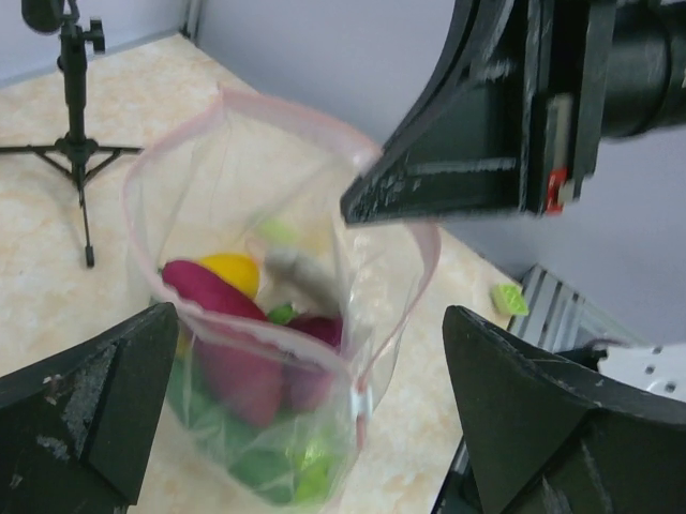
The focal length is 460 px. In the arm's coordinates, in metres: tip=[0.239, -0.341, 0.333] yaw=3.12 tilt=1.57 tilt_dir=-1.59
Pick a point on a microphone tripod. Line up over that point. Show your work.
Microphone tripod: pixel (73, 145)
Going straight down, the gripper lands: below the image
Error right in the image ≈ -0.183 m
Error up in the image ≈ 0.317 m
Image right, in the arm's axes = (cos(yaw), sin(yaw)) = (cos(3.12), sin(3.12)) = (-1.000, 0.022)
Image up, in the arm's axes = (-sin(yaw), cos(yaw)) = (-0.022, -1.000)
Move = error right × image right + error up × image up = -0.183 × (-1.000, 0.022) + 0.317 × (-0.022, -1.000) = (0.176, -0.321) m
Target = tip + move = (0.239, -0.341) + (0.176, -0.321) = (0.415, -0.662) m
Length of the move = √(0.176² + (-0.321)²) = 0.366 m
Lined up before the move (within 0.02 m)? 0.366 ≥ 0.02, so no
